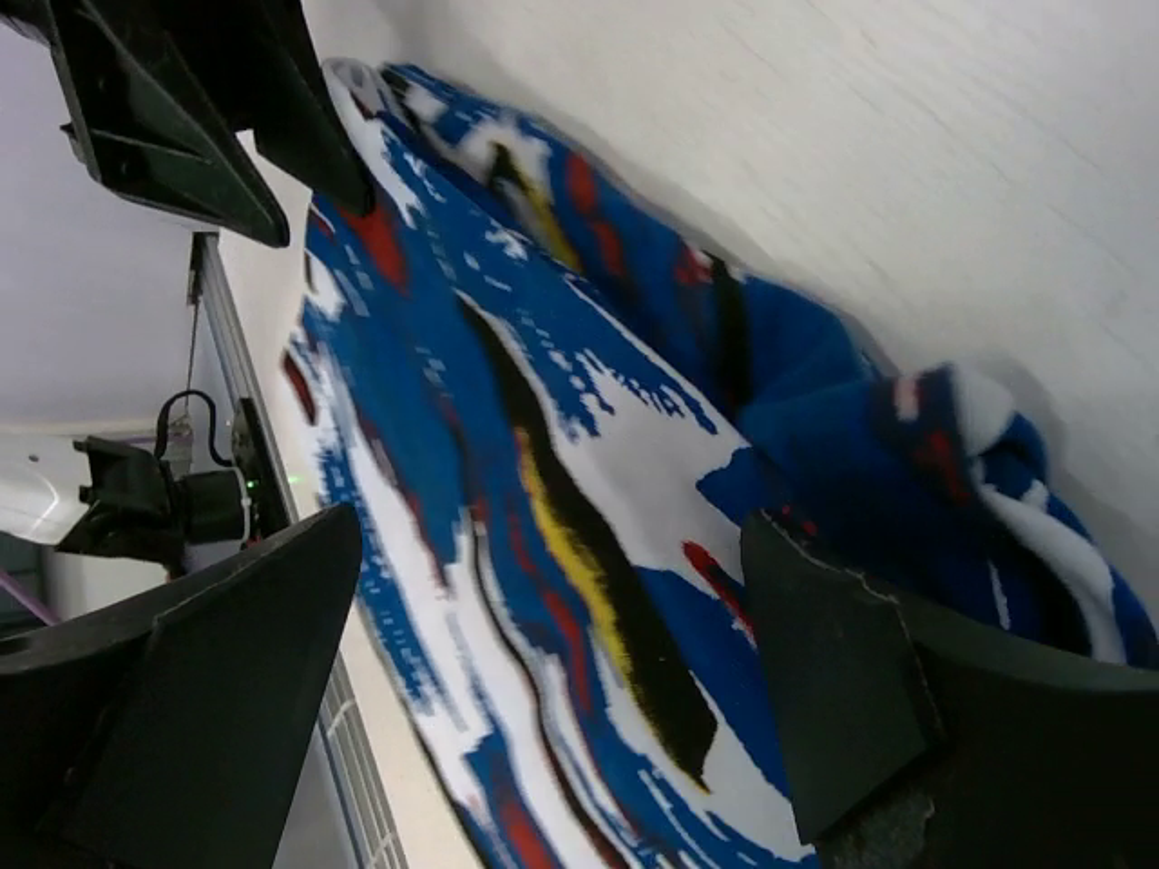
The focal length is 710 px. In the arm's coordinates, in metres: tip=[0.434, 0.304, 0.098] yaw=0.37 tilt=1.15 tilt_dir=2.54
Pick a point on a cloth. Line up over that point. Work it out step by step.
Cloth: pixel (553, 397)
Spot straight below the gripper: (655, 513)
Error right in the image ≈ -0.039 m
Error up in the image ≈ 0.028 m
Image right, in the arm's axes = (cos(yaw), sin(yaw)) = (cos(0.37), sin(0.37)) = (0.932, 0.362)
Image up, in the arm's axes = (-sin(yaw), cos(yaw)) = (-0.362, 0.932)
Move = error right × image right + error up × image up = -0.039 × (0.932, 0.362) + 0.028 × (-0.362, 0.932) = (-0.046, 0.012) m
Goal = tip + move = (0.434, 0.304) + (-0.046, 0.012) = (0.388, 0.316) m
Distance to move = √((-0.046)² + 0.012²) = 0.048 m
Lined up before moving (within 0.02 m)? 0.048 ≥ 0.02, so no
